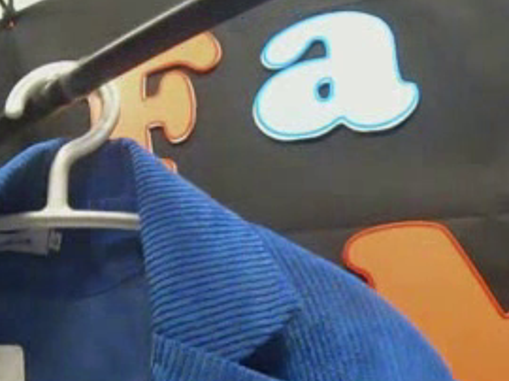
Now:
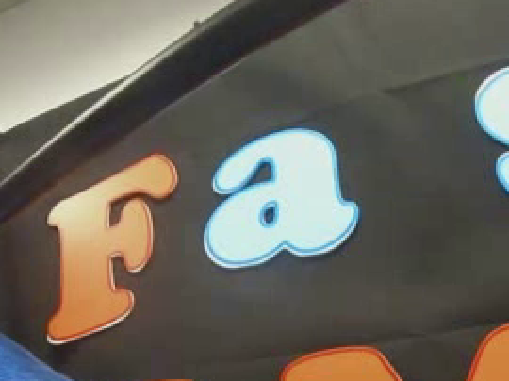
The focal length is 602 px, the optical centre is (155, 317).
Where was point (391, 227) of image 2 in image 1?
[451, 110]
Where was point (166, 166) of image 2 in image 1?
[208, 40]
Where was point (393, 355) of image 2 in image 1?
[458, 232]
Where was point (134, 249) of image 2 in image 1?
[175, 120]
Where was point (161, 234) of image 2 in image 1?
[205, 106]
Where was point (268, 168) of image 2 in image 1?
[321, 46]
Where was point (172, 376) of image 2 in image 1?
hidden
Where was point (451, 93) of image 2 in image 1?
out of view
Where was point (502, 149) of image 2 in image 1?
out of view
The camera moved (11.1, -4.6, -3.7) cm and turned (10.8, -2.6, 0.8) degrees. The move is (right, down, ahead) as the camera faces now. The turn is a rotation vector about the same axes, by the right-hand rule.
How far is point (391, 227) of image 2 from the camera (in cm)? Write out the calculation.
In image 1: (451, 110)
Lens distortion: too large to triangulate
Estimated depth ≈ 76.2 cm
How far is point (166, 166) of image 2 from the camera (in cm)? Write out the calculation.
In image 1: (208, 40)
Lens distortion: too large to triangulate
Estimated depth ≈ 105.0 cm
